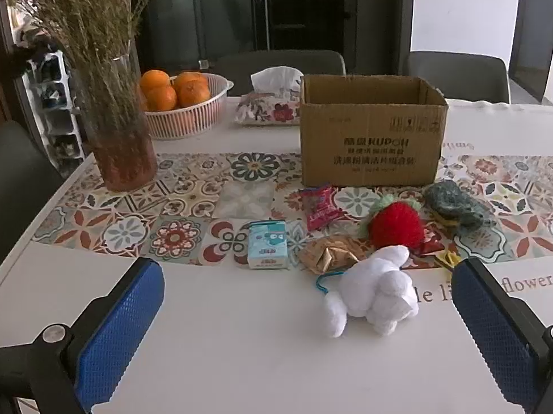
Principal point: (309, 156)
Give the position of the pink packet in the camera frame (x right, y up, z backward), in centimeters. [2.0, -7.4, -52.1]
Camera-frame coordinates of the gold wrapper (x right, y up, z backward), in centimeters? [3.1, -11.8, -43.2]
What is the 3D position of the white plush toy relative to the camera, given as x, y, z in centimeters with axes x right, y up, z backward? [7.7, -14.7, -35.8]
